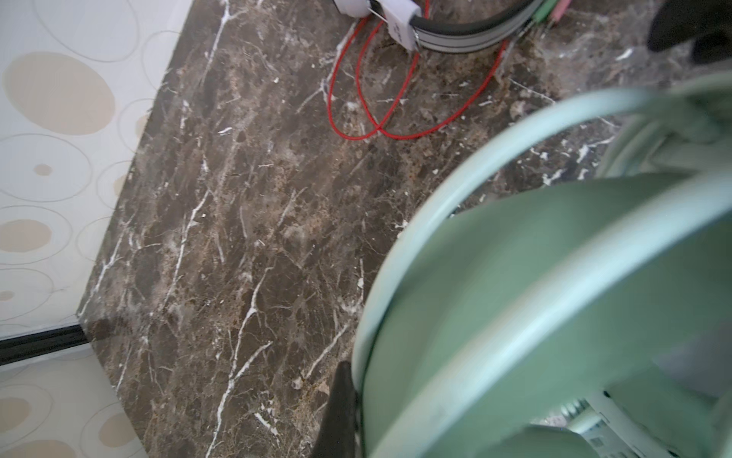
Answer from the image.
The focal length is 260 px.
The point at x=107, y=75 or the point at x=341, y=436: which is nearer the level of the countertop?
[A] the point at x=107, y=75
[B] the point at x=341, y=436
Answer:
A
